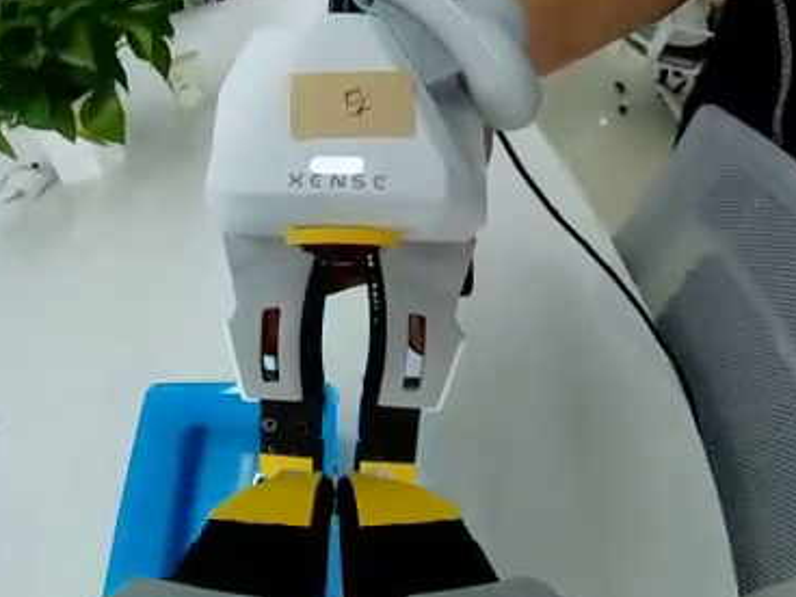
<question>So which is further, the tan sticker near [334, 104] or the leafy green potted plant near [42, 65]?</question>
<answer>The leafy green potted plant</answer>
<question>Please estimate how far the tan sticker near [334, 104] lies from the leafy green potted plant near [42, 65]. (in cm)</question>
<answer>52.3 cm</answer>
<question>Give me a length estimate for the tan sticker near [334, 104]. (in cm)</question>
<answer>2.5 cm</answer>
